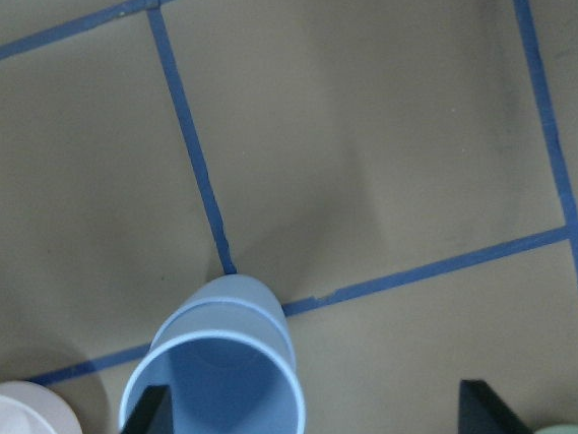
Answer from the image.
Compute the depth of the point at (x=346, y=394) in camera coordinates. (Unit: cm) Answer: Its depth is about 35.2 centimetres.
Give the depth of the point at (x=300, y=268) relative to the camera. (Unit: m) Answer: Roughly 0.342 metres.
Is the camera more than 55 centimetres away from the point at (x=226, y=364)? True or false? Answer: False
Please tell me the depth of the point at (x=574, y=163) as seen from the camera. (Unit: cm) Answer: Maybe 32.8 centimetres.
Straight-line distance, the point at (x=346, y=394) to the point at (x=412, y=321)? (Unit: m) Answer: Just about 0.074 metres.
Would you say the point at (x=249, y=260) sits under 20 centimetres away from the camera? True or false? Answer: False
